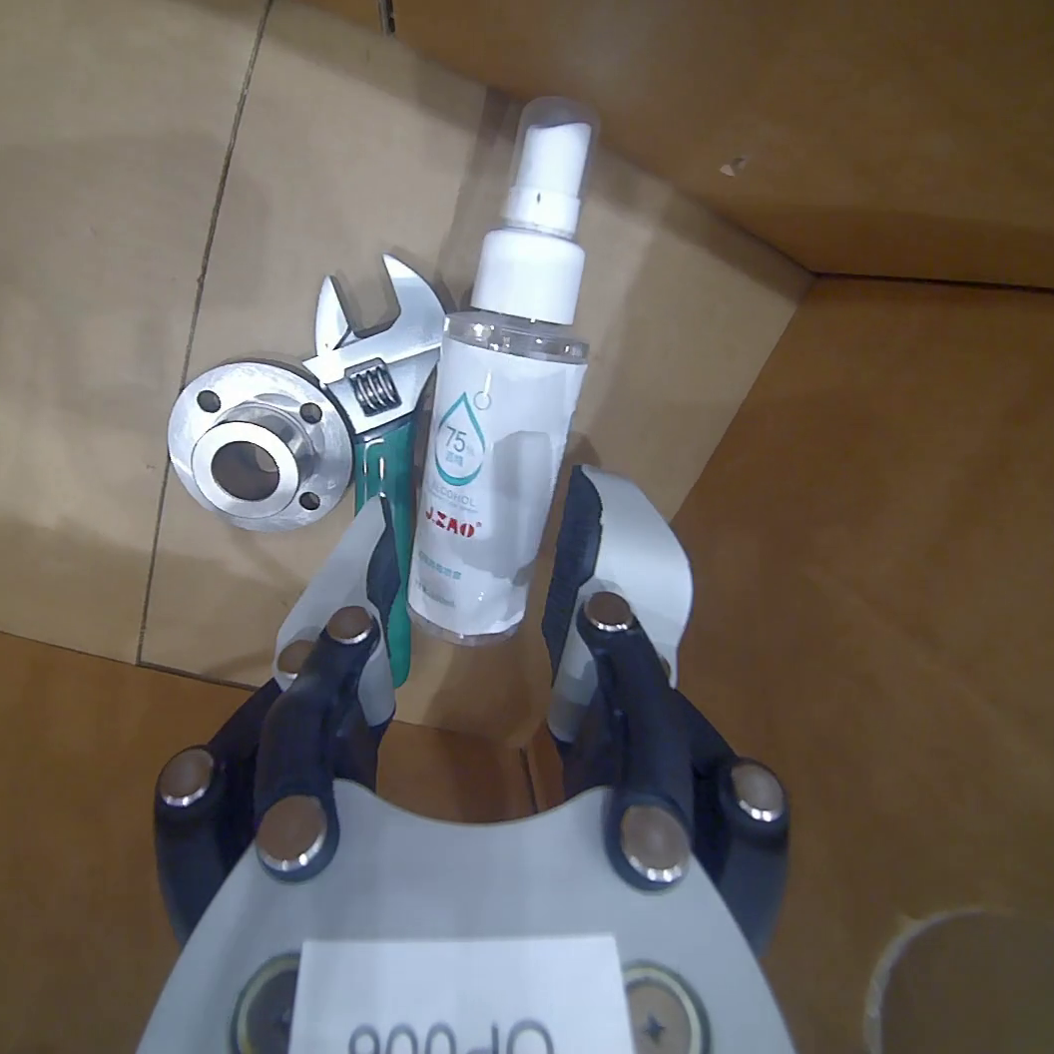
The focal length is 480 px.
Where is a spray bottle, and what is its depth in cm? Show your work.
Position in the image: (493, 440)
Endpoints: (468, 644), (554, 98)
Span in the image = √((554 - 468)² + (644 - 98)²) = 553 px
Real span ≈ 14.5 cm
Depth = focal length · real span / span in the image = 480 · 14.5 / 553 = 12.6 cm
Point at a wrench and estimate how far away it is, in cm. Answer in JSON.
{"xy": [367, 386], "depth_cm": 14.6}
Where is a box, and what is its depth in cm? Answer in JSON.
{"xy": [912, 449], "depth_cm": 10.7}
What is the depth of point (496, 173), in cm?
12.9
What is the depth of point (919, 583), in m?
0.099
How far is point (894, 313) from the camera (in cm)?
12.0
